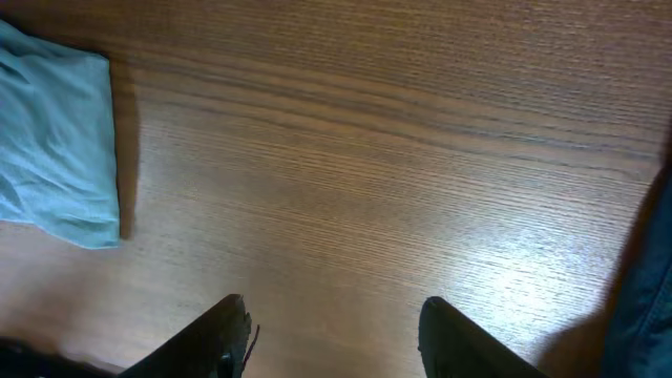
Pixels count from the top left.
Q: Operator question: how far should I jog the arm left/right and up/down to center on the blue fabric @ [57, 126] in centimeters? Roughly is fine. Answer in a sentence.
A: Getting the TCP in line with the blue fabric @ [57, 126] takes 19 cm left and 1 cm up.
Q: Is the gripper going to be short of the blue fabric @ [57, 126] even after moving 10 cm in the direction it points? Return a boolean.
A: true
